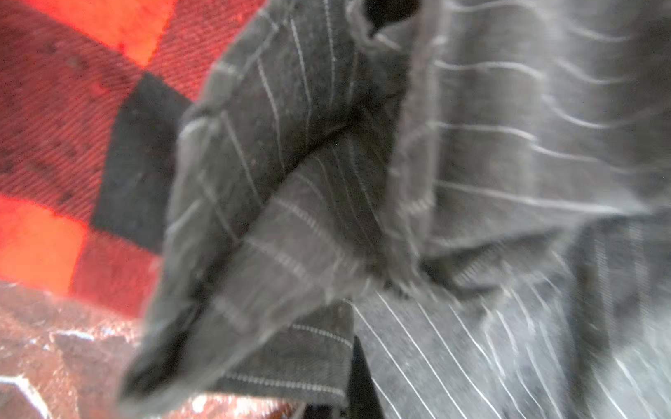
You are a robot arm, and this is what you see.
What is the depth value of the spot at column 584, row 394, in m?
Approximately 0.132 m.
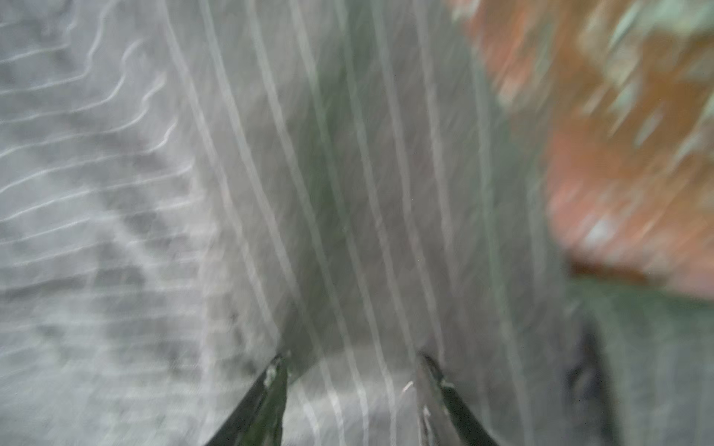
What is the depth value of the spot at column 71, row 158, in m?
Approximately 0.093 m.
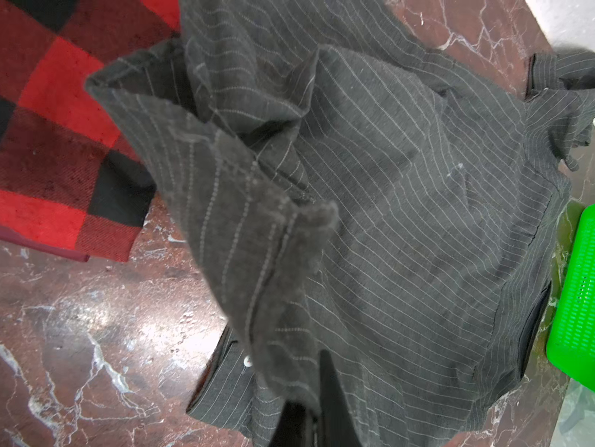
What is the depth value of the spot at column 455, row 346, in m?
Approximately 0.344 m.
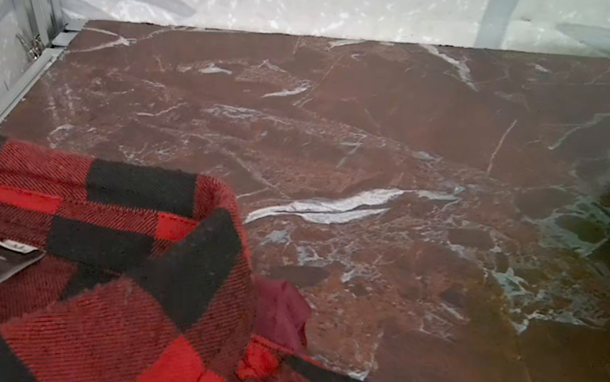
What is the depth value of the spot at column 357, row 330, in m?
Approximately 0.218 m.
